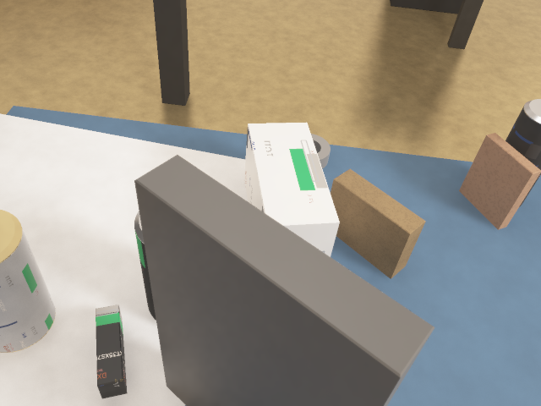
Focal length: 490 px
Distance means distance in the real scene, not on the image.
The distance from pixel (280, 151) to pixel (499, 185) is 263 millimeters.
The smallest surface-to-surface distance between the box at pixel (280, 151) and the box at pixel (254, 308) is 110 millimeters.
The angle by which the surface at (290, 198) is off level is 0°.
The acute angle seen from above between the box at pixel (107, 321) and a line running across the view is 75°.
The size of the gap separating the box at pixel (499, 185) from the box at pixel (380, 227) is 140 millimeters.
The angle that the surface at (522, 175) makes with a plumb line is 0°.
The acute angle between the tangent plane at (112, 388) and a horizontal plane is 90°.
